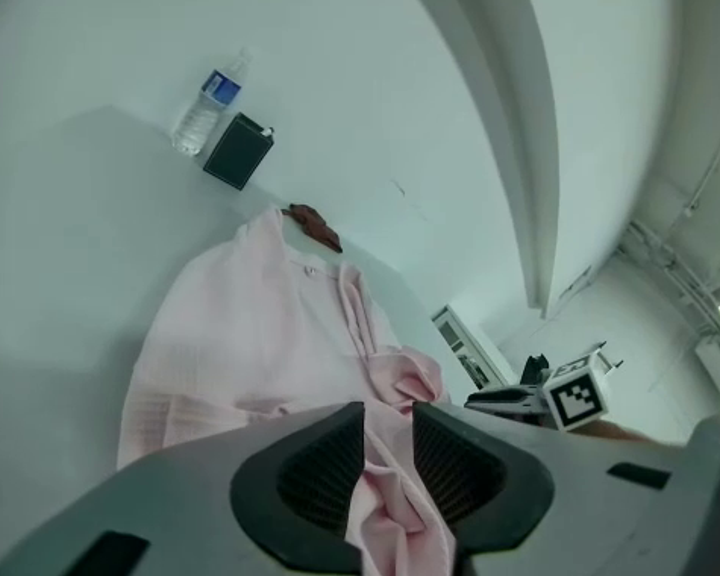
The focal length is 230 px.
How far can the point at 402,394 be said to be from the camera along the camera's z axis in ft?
0.935

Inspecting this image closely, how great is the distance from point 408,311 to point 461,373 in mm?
247

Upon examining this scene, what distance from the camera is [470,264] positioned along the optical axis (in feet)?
3.731

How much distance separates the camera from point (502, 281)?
4.835 feet

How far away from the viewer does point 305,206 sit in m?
0.587

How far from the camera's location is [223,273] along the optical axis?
0.714 feet

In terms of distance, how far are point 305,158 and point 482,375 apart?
1.303 metres

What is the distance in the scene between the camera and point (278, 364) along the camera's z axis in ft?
0.663

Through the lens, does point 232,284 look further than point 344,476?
Yes

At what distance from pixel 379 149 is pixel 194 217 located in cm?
47.7

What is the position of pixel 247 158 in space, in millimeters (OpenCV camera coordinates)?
(-219, -249, 393)

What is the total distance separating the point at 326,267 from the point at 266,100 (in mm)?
380

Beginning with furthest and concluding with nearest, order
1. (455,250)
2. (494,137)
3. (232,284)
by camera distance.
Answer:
(455,250), (494,137), (232,284)

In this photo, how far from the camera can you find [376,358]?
12.22 inches

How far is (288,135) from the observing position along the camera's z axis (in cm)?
46.2

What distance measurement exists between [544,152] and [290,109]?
32.69 inches

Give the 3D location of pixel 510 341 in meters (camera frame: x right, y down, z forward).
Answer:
(2.193, 0.792, 2.898)

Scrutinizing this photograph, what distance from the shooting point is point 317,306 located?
0.347 m

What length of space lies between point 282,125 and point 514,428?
0.604 m

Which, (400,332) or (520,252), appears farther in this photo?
(520,252)

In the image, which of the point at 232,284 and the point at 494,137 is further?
the point at 494,137

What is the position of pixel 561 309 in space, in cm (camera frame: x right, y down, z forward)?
(293.6, 30.9, 262.0)

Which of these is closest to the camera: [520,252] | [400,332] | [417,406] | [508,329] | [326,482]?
[326,482]
